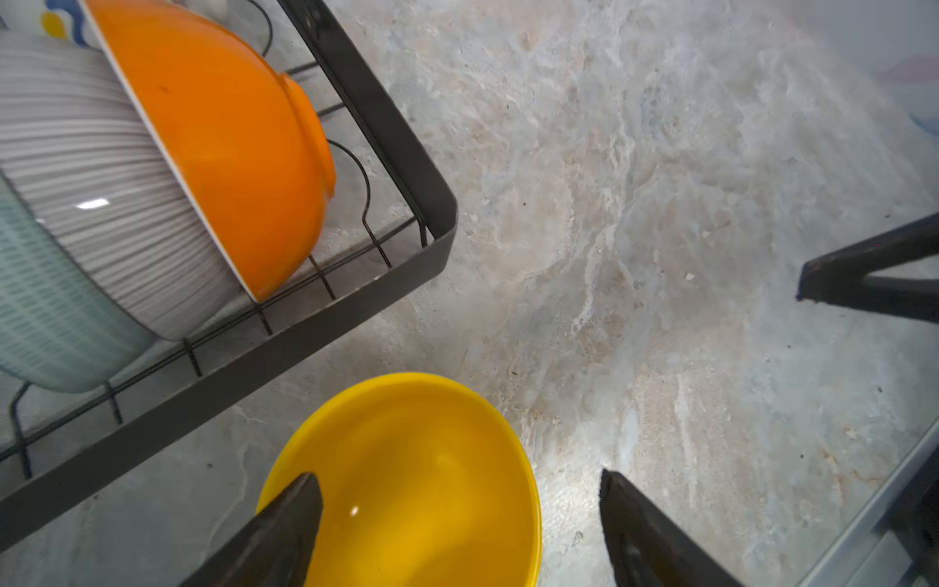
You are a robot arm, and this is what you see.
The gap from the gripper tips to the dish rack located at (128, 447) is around 127 mm.
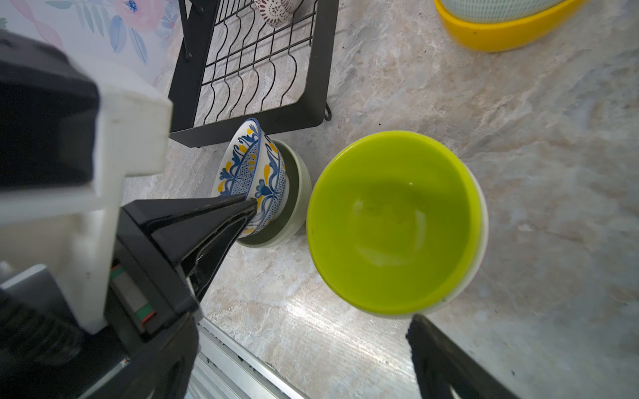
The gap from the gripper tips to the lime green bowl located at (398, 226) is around 122 mm.
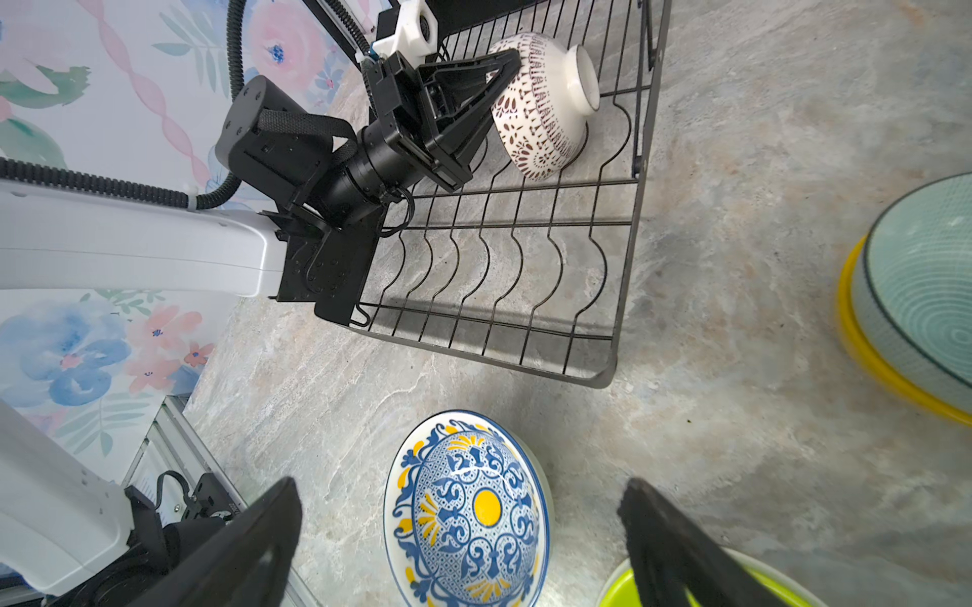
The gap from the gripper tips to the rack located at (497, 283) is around 257 mm.
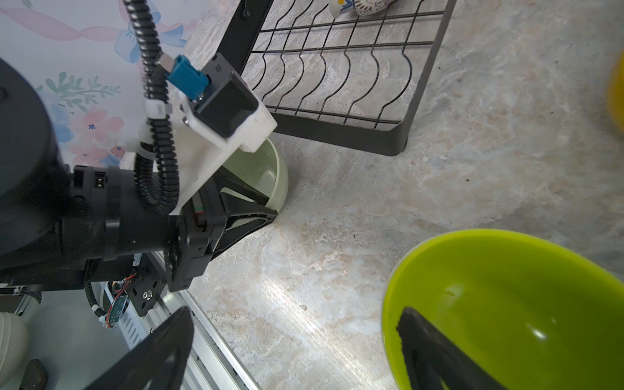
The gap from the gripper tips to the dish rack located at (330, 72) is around 309 mm.
